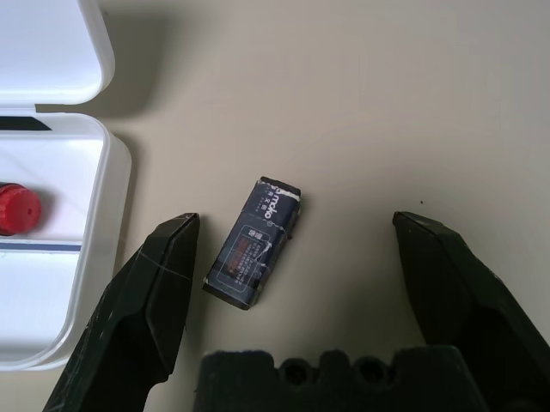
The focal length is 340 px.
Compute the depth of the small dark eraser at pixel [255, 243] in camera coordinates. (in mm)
about 105 millimeters
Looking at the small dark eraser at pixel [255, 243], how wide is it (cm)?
about 1.7 centimeters
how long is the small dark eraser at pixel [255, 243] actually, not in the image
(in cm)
about 4.2 centimeters
